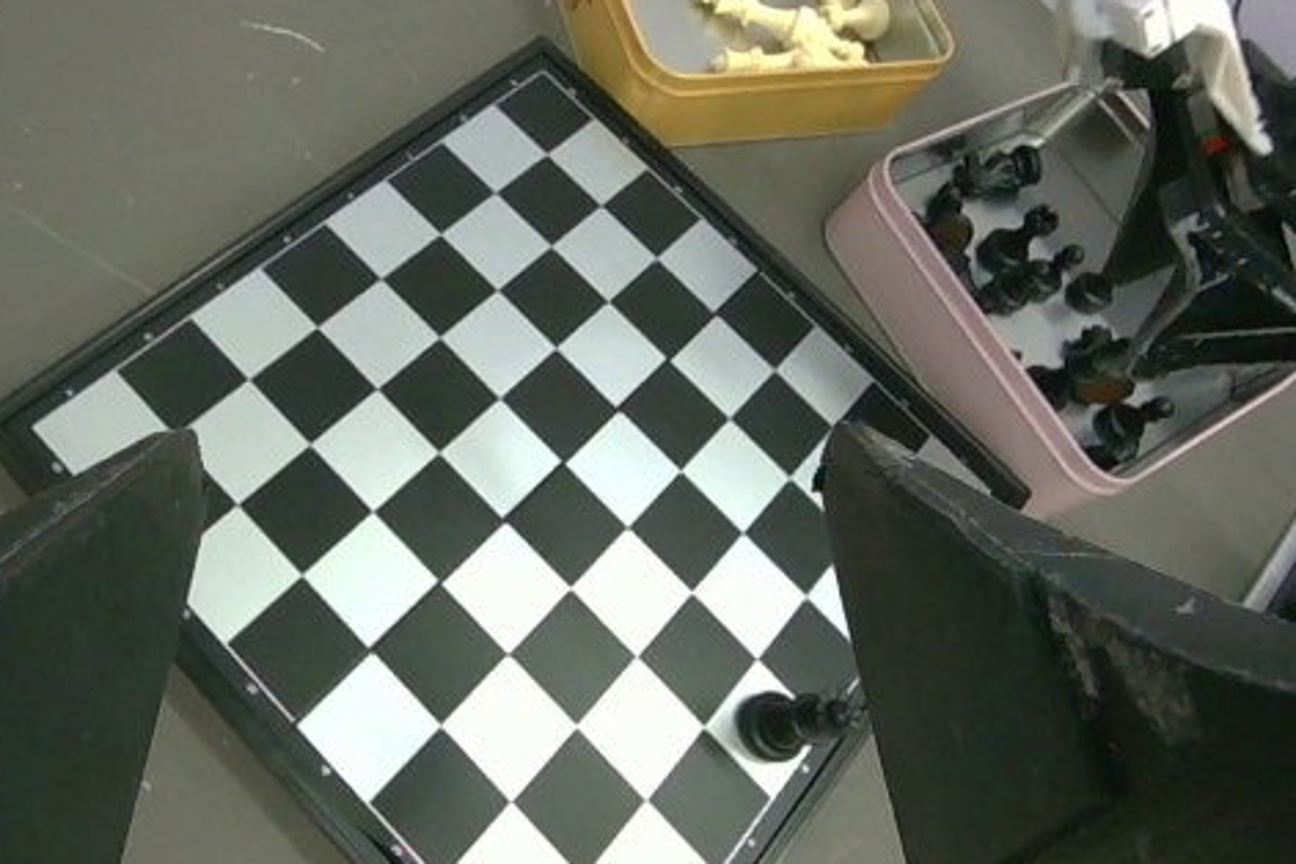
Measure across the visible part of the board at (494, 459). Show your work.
True size ≈ 30.9 cm
Opposite edges: (280, 218), (804, 808)
Size in the image = √((804 − 280)² + (808 − 218)²) = 789 px
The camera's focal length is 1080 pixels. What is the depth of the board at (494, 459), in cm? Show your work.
Distance from the camera = focal length × true size ÷ size in the image = 1080 × 30.9 ÷ 789 = 42.3 cm
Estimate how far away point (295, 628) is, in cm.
38.1
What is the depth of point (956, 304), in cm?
48.4
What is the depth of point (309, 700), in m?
0.371
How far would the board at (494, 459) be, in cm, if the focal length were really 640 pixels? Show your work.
Distance from the camera = focal length × true size ÷ size in the image = 640 × 30.9 ÷ 789 = 25.1 cm
